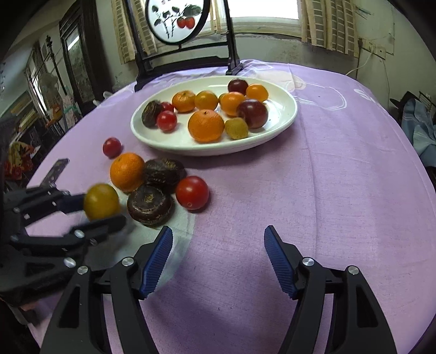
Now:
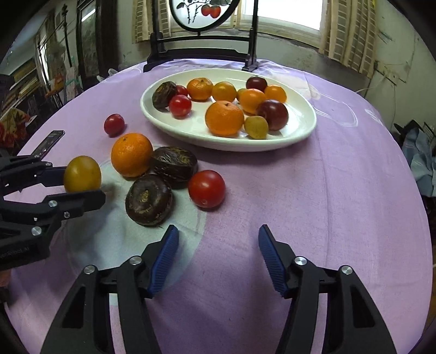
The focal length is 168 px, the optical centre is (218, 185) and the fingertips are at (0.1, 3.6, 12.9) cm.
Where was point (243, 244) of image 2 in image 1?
[228, 238]
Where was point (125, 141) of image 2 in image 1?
[119, 161]
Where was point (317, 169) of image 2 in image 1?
[303, 158]
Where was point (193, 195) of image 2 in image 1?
[180, 200]
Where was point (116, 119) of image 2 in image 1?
[113, 142]
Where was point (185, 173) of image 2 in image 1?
[173, 180]
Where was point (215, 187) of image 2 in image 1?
[198, 190]
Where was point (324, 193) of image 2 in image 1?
[311, 181]
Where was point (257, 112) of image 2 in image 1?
[237, 114]
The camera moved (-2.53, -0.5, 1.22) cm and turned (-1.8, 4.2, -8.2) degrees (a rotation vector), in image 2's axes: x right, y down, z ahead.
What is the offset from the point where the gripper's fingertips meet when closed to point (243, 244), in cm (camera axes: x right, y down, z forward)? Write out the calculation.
Match in image 1: (228, 238)
Lens distortion: small
Corrected for the turn = (228, 238) rotated by (1.8, -4.2, 8.2) degrees = (208, 232)
Parallax in x = 208 - 243 = -35 px
Pixels from centre = 208 - 218 = -10 px
Depth = (focal length · move right - pixels from centre · move ahead) / parallax = (168 · (-2.53) - (-10) · 1.22) / (-35) = (-425.04 - (-12.2)) / (-35) = -412.84 / (-35) = 11.8 cm
Right of the camera ≈ 1.8 cm
Down from the camera ≈ 4.3 cm
From the fingertips = (right, down, depth) - fingertips = (1.8, 4.3, 11.8) - (0.1, 3.6, 12.9) = (1.7, 0.7, -1.1) cm
Is that point where the fingertips would close? yes
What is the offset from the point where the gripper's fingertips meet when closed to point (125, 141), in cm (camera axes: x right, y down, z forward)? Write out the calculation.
Match in image 1: (119, 161)
Lens distortion: too large to triangulate
Depth by eye ≈ 13.7 cm
Right of the camera ≈ -8.8 cm
Down from the camera ≈ -4.1 cm
From the fingertips = (right, down, depth) - fingertips = (-8.8, -4.1, 13.7) - (0.1, 3.6, 12.9) = (-8.9, -7.7, 0.8) cm
Is that point where the fingertips would close? no
